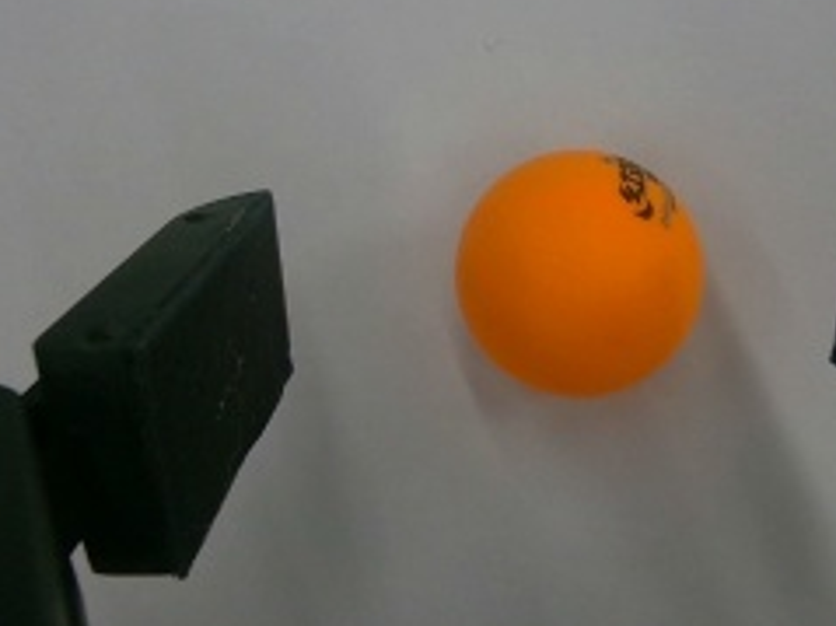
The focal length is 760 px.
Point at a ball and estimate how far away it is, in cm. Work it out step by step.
Pixel: (578, 267)
Edges: (456, 274), (704, 274)
Size in pixels = 704 - 456 = 248 px
Actual size ~ 3.8 cm
Depth = focal length * actual size / size in pixels = 760 * 3.8 / 248 = 11.6 cm
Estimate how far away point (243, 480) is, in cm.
14.2
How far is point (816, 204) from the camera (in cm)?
14.6
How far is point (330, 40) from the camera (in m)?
0.158
